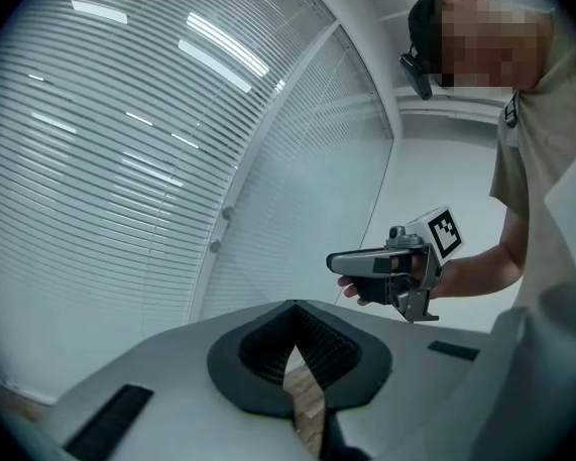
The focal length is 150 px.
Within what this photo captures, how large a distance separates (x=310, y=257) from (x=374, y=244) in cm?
80.9

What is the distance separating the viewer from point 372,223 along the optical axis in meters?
1.331

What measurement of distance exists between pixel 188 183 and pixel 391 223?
4.991 feet

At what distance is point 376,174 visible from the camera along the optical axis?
3.753 feet

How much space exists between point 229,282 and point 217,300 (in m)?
0.081

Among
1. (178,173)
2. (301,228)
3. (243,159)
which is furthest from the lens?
(301,228)

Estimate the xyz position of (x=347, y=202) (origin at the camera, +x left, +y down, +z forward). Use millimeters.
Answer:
(-378, -179, 918)

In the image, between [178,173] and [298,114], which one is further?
[298,114]

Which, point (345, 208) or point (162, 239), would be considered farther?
point (345, 208)

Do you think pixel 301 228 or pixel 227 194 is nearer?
pixel 227 194

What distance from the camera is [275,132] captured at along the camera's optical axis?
48.7 cm

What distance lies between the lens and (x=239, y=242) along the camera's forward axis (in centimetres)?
51.7

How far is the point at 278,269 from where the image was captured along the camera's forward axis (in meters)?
0.678

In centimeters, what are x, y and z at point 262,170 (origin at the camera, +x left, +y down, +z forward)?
(8.8, -20.6, 50.1)

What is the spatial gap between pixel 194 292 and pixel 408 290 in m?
0.550

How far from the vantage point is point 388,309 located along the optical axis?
1056mm

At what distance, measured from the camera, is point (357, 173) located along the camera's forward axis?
919 millimetres

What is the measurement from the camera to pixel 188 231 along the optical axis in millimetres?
397

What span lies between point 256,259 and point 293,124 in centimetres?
55.0

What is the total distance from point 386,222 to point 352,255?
1380 mm

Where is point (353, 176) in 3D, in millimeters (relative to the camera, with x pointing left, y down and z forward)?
(-420, -350, 897)

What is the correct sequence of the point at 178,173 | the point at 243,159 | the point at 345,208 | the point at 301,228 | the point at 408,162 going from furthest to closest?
the point at 408,162 > the point at 345,208 > the point at 301,228 > the point at 243,159 > the point at 178,173

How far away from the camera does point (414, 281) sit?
0.568 ft
